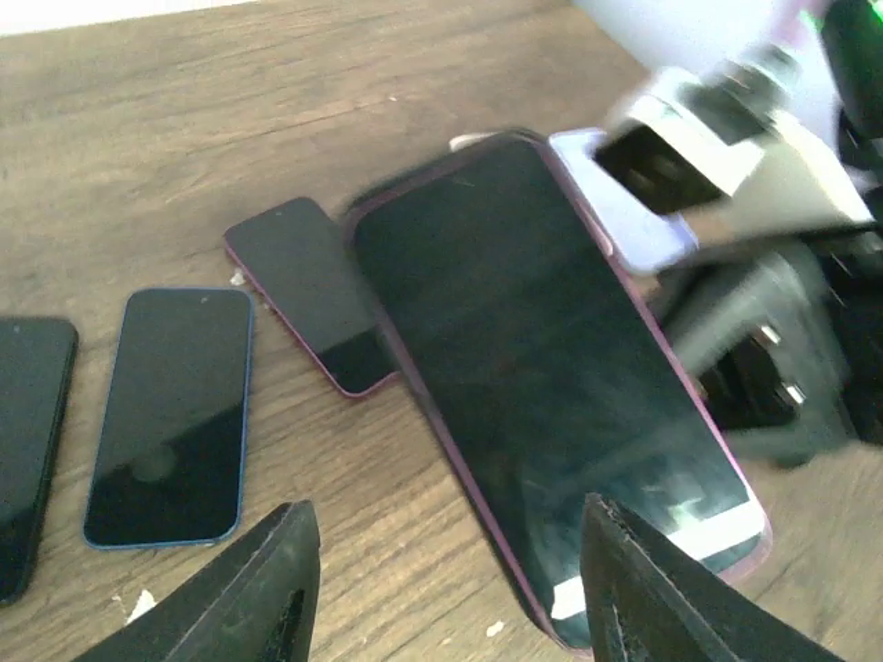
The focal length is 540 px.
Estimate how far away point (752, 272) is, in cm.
16.3
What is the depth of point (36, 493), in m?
0.255
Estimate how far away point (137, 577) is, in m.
0.254
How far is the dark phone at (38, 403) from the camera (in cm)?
28.7
